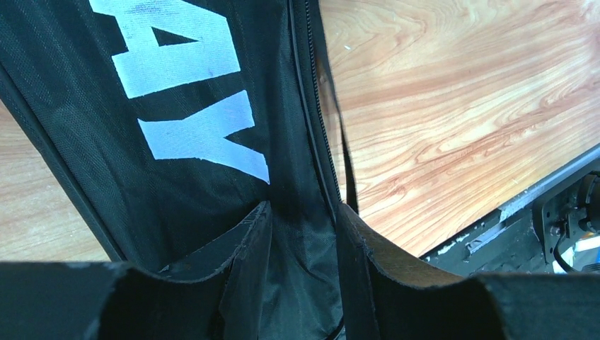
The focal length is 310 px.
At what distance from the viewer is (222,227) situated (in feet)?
0.523

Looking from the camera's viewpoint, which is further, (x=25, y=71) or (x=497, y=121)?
(x=497, y=121)

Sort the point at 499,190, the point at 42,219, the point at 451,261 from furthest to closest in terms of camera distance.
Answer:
1. the point at 499,190
2. the point at 451,261
3. the point at 42,219

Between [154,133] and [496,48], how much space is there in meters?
0.277

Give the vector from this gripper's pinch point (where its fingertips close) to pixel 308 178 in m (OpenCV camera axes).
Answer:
(0.003, -0.015, 0.030)

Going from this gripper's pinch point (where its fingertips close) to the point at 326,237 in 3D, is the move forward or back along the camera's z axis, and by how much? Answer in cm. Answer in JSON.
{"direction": "forward", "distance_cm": 4.0}

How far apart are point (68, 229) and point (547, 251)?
399 mm

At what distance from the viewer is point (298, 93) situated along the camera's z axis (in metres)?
0.170

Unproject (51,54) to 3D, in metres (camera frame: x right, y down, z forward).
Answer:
(-0.100, -0.047, 0.119)

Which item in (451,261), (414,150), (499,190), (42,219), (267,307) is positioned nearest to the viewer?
(42,219)

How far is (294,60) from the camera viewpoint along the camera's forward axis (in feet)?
0.547

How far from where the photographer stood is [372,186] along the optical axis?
0.683 ft

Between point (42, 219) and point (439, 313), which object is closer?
point (439, 313)

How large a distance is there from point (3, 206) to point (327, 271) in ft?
0.523

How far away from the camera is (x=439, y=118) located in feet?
0.766

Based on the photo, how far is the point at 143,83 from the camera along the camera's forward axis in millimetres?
134

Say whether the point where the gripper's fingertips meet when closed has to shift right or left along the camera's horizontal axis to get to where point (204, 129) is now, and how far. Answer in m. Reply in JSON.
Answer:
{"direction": "left", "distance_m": 0.048}

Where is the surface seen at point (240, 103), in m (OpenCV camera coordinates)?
(-0.033, -0.036, 0.156)

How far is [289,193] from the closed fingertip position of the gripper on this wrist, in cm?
2.8

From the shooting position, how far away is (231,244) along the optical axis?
92 mm

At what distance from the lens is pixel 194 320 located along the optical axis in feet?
0.173

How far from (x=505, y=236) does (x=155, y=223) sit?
0.298 m

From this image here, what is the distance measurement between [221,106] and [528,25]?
0.980ft

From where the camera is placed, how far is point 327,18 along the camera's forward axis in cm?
18.2

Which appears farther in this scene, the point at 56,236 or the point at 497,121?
the point at 497,121

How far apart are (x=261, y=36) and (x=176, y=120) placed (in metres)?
0.061

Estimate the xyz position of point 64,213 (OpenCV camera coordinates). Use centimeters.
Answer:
(-10.4, 1.7, 13.0)
